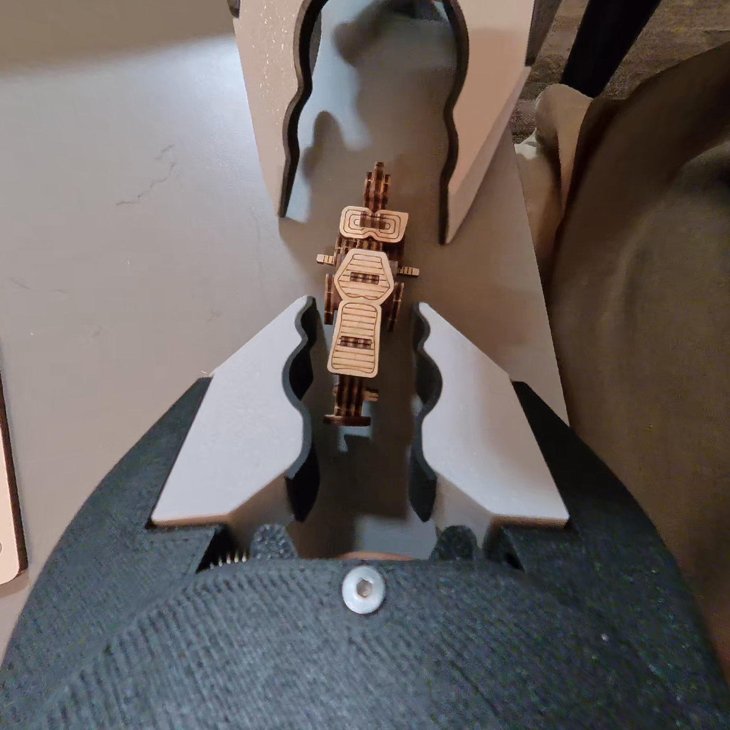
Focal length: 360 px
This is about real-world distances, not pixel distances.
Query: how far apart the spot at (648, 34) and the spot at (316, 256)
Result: 1551 millimetres
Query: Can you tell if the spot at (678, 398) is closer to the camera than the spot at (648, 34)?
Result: yep
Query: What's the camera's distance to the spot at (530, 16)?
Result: 102 millimetres
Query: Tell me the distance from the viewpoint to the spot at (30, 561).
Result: 134 millimetres
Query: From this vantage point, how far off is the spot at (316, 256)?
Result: 156 millimetres
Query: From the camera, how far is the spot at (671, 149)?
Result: 166 millimetres
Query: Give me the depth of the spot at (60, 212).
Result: 154 millimetres
